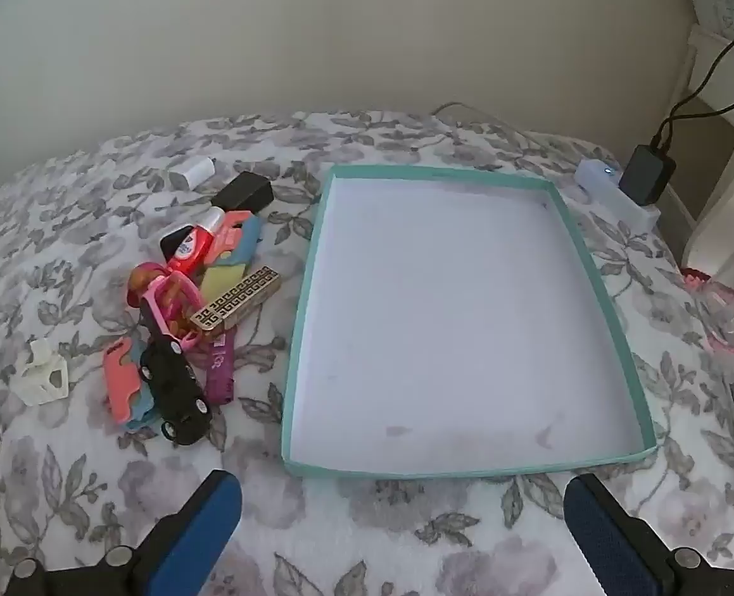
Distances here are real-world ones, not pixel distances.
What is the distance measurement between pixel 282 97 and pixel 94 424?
0.539 metres

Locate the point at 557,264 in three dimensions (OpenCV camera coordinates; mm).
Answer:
(169, -35, 321)

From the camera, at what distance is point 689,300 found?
302 mm

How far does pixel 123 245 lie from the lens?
363 millimetres

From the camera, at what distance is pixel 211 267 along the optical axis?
30.8cm

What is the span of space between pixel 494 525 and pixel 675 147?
2.145 ft

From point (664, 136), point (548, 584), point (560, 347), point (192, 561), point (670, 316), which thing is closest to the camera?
point (192, 561)

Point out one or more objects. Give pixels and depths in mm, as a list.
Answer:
- plugged power strip [615,190]: 377 mm
- teal-rimmed tray [308,294]: 268 mm

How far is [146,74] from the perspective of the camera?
533 millimetres

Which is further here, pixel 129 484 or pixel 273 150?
pixel 273 150

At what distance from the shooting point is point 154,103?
57.2 centimetres

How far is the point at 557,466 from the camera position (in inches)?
7.55

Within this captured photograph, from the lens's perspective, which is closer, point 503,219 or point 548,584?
point 548,584

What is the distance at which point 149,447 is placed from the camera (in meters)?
0.221

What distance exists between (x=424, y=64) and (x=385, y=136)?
15.6 centimetres

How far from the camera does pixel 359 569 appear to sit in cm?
17.3

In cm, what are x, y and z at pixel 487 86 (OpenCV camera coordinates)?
(17.3, -33.2, 51.5)

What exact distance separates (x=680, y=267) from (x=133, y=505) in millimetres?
568
